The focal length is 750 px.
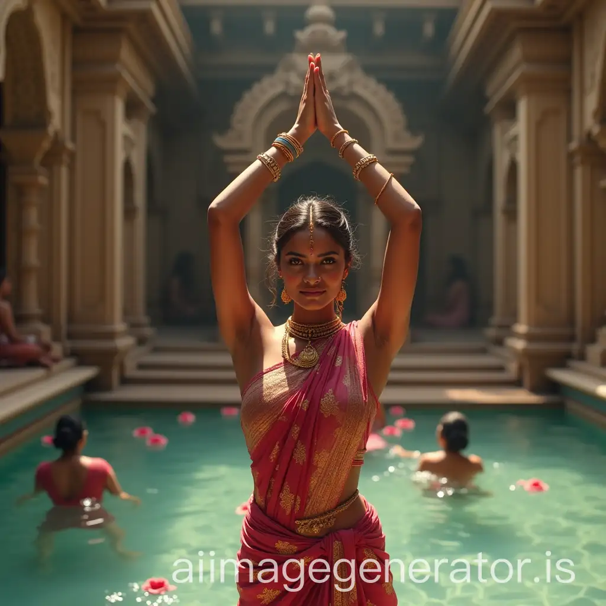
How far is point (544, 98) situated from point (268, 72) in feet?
18.1

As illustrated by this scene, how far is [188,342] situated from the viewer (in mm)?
10062

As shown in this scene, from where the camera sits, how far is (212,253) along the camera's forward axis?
1.97m

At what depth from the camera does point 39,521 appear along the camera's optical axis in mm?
4293

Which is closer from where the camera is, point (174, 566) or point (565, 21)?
point (174, 566)

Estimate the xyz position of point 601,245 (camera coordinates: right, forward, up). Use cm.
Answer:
(314, 790, 60)

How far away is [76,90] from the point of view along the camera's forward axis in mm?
8258

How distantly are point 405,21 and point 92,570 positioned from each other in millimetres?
10023

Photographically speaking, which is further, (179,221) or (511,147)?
(179,221)

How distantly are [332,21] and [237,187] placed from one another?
28.4ft

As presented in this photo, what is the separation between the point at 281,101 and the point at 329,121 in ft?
25.7

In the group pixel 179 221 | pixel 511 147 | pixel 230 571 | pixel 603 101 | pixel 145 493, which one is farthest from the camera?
pixel 179 221

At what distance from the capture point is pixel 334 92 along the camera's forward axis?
9531mm

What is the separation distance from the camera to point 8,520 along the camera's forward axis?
4.34 metres

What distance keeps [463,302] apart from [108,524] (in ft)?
30.6

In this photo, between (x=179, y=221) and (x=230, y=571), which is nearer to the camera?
(x=230, y=571)

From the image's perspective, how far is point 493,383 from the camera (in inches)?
332

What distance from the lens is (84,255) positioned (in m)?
8.33

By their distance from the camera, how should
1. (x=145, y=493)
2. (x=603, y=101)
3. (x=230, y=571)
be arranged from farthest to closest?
(x=603, y=101), (x=145, y=493), (x=230, y=571)

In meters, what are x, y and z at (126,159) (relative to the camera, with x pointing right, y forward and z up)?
(-2.16, 9.21, 1.76)

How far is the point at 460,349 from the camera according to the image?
31.7 ft

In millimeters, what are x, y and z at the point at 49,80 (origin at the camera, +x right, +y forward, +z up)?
(-2515, 7457, 2204)

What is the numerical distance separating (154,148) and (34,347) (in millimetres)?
5913
